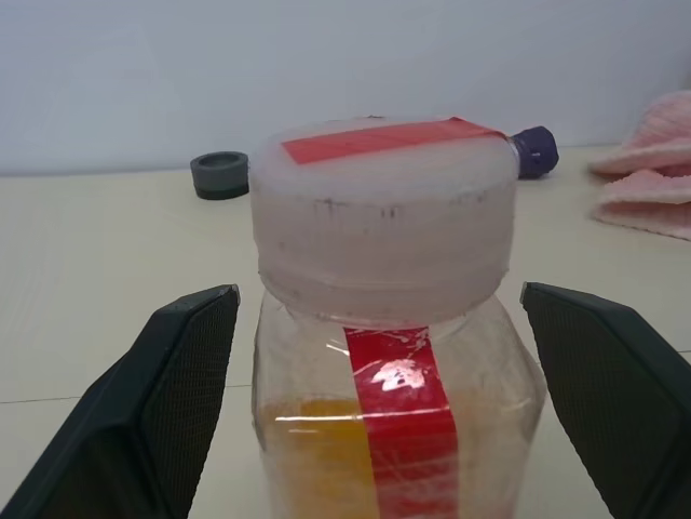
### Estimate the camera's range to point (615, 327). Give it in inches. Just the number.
2.8

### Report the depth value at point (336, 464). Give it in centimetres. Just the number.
7.8

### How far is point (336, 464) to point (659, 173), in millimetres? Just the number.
500

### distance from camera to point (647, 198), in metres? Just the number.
0.365

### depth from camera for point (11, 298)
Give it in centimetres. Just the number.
32.1

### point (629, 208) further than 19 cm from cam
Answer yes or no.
Yes

